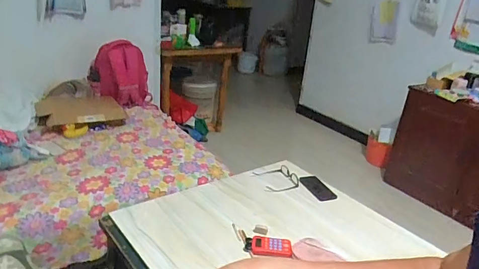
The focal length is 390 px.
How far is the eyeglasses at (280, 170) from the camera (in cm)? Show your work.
Opposite edges: (252, 172), (299, 185)
Real size ≈ 19.3 cm
Apparent size = sqrt((299 - 252)^2 + (185 - 172)^2) = 49 px
Depth = focal length * real size / apparent size = 390 * 19.3 / 49 = 153.6 cm
